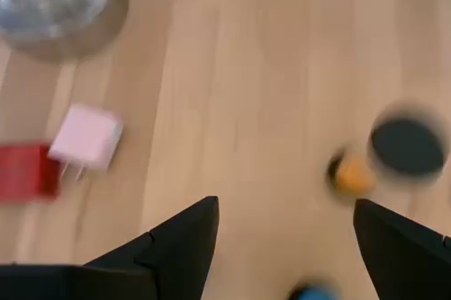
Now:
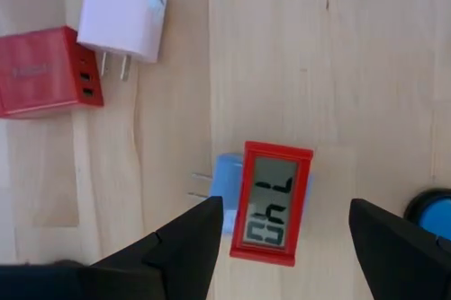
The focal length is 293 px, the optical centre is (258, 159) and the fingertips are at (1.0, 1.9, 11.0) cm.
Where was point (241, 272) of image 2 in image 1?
out of view
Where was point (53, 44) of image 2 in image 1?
[29, 152]
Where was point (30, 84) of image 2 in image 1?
[0, 179]
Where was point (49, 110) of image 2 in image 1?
[10, 198]
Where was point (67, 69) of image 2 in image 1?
[34, 170]
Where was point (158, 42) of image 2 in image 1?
[111, 155]
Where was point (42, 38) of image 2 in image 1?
[21, 147]
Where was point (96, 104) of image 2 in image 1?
[51, 197]
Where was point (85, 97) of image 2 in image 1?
[43, 191]
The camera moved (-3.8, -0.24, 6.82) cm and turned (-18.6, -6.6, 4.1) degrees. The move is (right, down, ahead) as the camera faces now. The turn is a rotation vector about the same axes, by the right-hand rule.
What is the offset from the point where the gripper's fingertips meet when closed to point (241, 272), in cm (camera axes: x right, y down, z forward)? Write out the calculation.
Match in image 1: out of view, so can't triangulate
Depth ~ 19.7 cm
Right of the camera = (x - centre x) * depth / focal length = (241 - 258) * 19.7 / 293 = -1.1 cm
Down from the camera = (y - centre y) * depth / focal length = (272 - 159) * 19.7 / 293 = 7.6 cm
Offset = (right, down, depth) - fingertips = (-1.1, 7.6, 19.7) - (1.0, 1.9, 11.0) = (-2.1, 5.7, 8.7) cm
Would closing now pinch that exact spot? no
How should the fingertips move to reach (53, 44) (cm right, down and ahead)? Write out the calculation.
Match in image 1: (29, 152)
Lens distortion: small, but the point shifts too little to triangulate reliably
Depth ~ 16.4 cm
Right of the camera ~ -11.6 cm
Down from the camera ~ -6.6 cm
Offset = (right, down, depth) - fingertips = (-11.6, -6.6, 16.4) - (1.0, 1.9, 11.0) = (-12.6, -8.5, 5.4) cm
Would closing now pinch that exact spot? no
